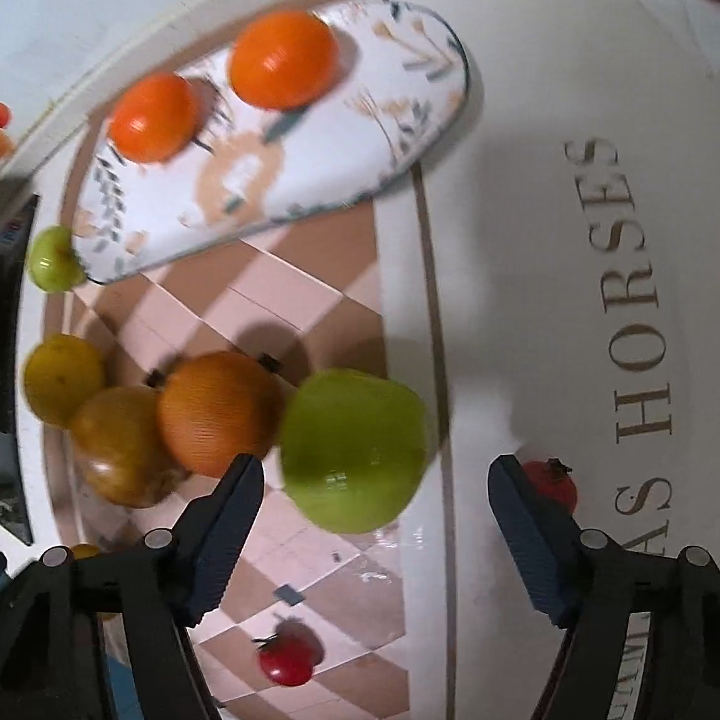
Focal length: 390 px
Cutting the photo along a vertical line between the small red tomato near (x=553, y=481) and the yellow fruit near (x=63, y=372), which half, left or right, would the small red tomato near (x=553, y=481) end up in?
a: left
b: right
b
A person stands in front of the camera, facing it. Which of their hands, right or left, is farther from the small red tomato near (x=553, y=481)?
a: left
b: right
b
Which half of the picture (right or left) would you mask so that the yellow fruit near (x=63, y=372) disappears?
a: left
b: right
a
